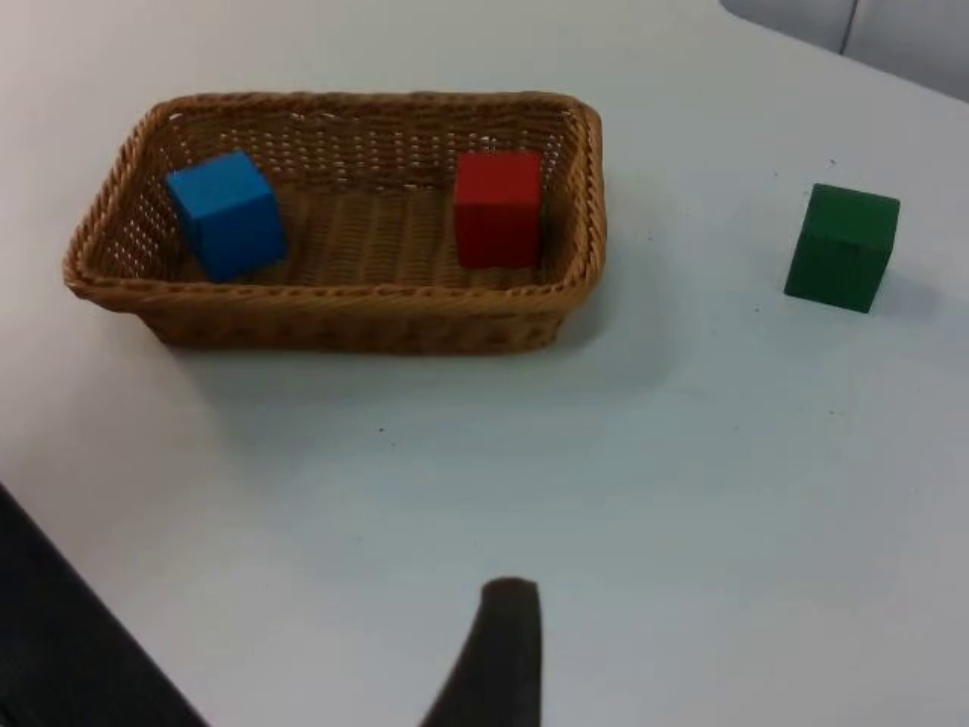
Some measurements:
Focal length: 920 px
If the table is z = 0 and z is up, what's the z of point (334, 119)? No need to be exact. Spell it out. five centimetres
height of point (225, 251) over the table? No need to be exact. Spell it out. three centimetres
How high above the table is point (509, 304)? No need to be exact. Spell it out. six centimetres
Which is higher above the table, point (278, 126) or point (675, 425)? point (278, 126)
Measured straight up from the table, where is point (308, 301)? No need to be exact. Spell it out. six centimetres
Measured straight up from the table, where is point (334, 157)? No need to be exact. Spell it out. three centimetres
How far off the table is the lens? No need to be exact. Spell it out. thirty-nine centimetres
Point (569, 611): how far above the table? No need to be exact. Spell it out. zero centimetres
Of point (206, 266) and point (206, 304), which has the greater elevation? point (206, 304)
